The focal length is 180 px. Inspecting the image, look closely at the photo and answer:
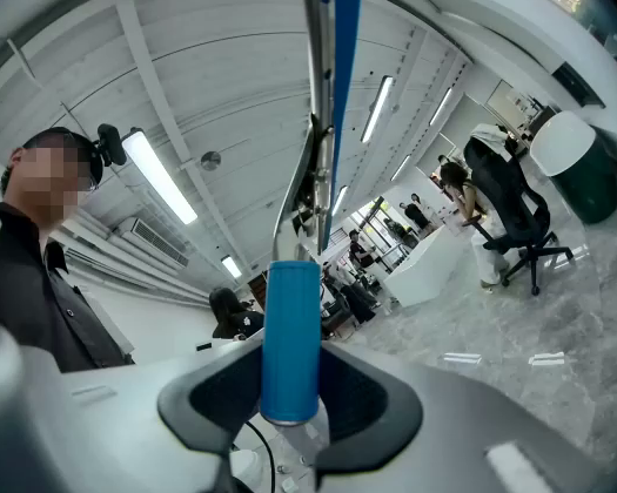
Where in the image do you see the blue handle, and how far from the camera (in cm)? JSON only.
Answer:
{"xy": [290, 340], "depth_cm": 8.1}

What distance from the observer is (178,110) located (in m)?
1.10

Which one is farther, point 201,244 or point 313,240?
point 201,244

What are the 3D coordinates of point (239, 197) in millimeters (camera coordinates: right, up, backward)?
(-1023, 738, -2499)

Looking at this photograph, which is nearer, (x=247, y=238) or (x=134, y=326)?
(x=134, y=326)

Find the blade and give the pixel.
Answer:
(317, 78)

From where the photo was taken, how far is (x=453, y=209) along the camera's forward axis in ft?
17.29

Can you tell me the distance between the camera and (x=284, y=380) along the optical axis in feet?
0.25

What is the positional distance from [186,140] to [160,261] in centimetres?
168.2

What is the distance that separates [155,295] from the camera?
2153 millimetres

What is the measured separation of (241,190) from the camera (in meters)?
2.43

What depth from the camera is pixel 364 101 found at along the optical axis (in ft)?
7.97

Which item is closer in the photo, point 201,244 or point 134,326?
point 134,326

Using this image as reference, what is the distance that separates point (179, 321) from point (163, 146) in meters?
2.84

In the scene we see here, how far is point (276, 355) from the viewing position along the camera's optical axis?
0.08 m

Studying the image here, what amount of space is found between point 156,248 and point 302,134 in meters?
2.47

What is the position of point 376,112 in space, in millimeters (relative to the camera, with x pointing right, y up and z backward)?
(1028, 1987, -2236)

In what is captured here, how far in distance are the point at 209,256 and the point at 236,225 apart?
2.571ft

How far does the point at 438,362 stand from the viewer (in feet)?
3.62
